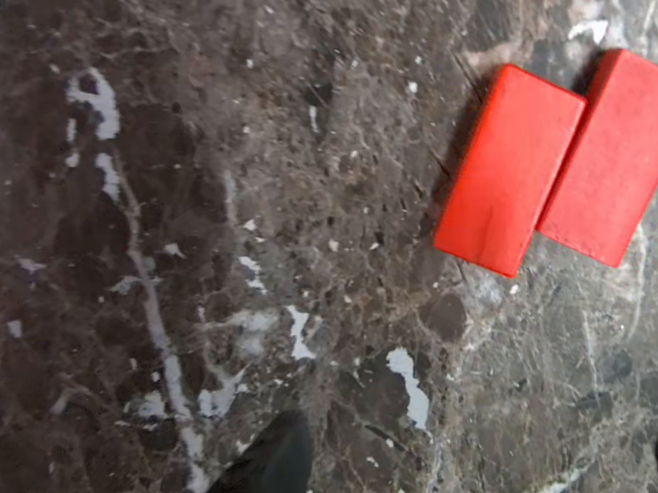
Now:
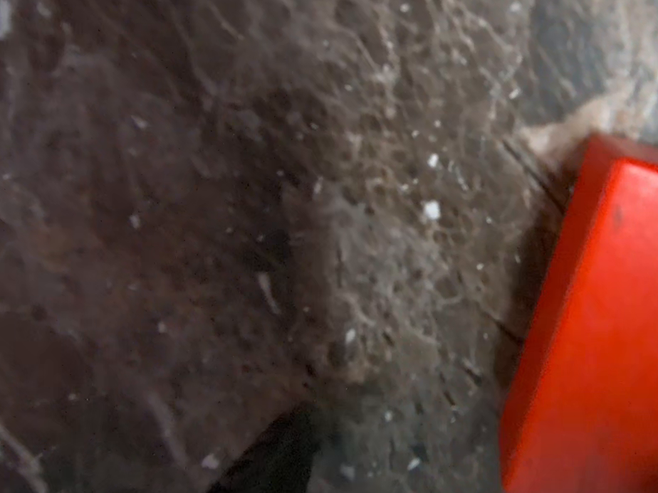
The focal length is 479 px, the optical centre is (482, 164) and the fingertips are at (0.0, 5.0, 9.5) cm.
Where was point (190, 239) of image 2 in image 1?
[278, 79]
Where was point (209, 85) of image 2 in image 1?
out of view
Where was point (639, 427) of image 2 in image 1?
[505, 210]
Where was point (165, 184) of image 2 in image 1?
[273, 45]
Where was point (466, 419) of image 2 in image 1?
[410, 219]
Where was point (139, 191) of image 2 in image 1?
[257, 46]
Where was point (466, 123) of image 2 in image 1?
[438, 43]
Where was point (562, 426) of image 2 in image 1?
[465, 203]
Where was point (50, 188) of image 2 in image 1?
[208, 35]
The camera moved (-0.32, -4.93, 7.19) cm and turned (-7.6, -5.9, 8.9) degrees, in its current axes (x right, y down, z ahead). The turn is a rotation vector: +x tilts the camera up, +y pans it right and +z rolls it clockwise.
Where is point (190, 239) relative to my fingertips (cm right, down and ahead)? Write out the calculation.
Same point in image 1: (278, 79)
Lens distortion: small, but non-square pixels can throw off triangulation
Estimated depth ~ 8.5 cm
Right of the camera = (x - centre x) * depth / focal length = (190 - 482) * 8.5 / 479 = -5.2 cm
Down from the camera = (y - centre y) * depth / focal length = (239 - 164) * 8.5 / 479 = 1.3 cm
Offset = (right, down, depth) - fingertips = (-5.2, 1.3, 8.5) - (0.0, 5.0, 9.5) = (-5.2, -3.7, -1.0) cm
Between the fingers? no
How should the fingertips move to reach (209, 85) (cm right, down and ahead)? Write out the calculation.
Same point in image 1: out of view, so can't triangulate
Estimated depth ~ 7.7 cm
Right of the camera = (x - centre x) * depth / focal length = (209 - 482) * 7.7 / 479 = -4.4 cm
Down from the camera = (y - centre y) * depth / focal length = (85 - 164) * 7.7 / 479 = -1.3 cm
Offset = (right, down, depth) - fingertips = (-4.4, -1.3, 7.7) - (0.0, 5.0, 9.5) = (-4.4, -6.3, -1.8) cm
Between the fingers? no
